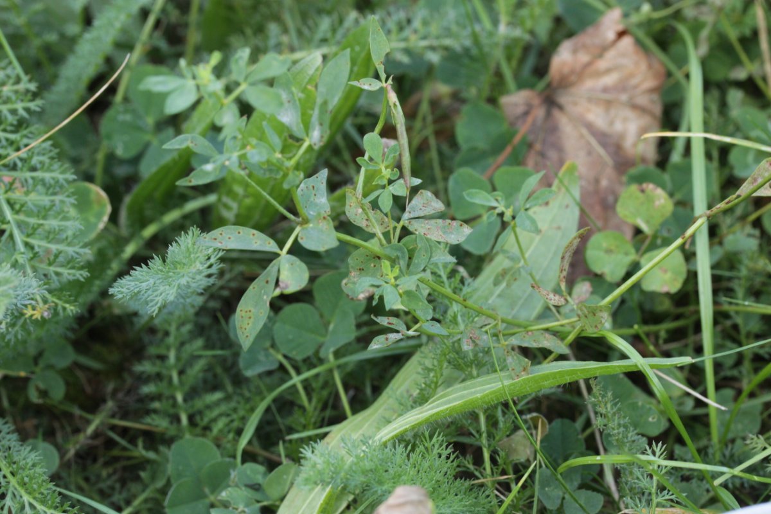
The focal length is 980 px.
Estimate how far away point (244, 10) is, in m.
0.287
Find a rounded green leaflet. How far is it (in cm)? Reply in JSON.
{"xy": [256, 305], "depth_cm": 19.5}
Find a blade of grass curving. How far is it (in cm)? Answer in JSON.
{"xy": [703, 231], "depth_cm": 22.8}
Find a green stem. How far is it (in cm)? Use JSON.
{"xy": [340, 387], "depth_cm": 22.8}
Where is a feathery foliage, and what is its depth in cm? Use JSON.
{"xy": [171, 279], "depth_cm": 19.0}
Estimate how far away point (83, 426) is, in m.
0.244
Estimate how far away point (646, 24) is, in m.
0.290
